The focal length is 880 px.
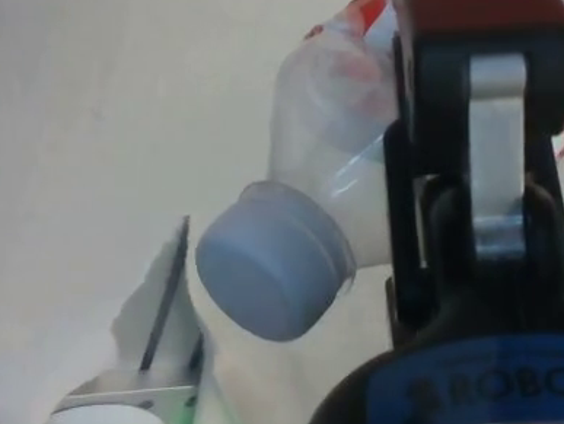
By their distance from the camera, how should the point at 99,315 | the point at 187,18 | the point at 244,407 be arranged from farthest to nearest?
the point at 244,407 → the point at 99,315 → the point at 187,18

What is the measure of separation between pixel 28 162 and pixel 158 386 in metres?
0.243

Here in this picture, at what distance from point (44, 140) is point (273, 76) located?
13.8 centimetres

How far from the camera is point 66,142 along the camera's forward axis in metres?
0.524

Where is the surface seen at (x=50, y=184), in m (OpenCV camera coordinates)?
(-0.139, -0.017, 0.542)

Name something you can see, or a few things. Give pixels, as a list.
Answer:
- pale cap [270, 262]
- red-and-white label [353, 21]

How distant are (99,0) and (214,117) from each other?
0.106 m

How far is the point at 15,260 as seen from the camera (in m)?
0.575

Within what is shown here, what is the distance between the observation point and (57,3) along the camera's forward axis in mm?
464

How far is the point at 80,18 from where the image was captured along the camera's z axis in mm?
474

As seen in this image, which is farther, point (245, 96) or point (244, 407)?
point (244, 407)

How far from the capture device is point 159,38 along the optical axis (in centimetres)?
49.6

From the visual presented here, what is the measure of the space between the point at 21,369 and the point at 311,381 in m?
0.252

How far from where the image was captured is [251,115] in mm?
553

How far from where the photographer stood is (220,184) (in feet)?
1.919

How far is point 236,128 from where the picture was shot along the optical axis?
1.826ft

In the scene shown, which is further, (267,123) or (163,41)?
(267,123)

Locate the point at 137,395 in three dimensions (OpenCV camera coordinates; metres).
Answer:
(-0.110, 0.141, 0.691)
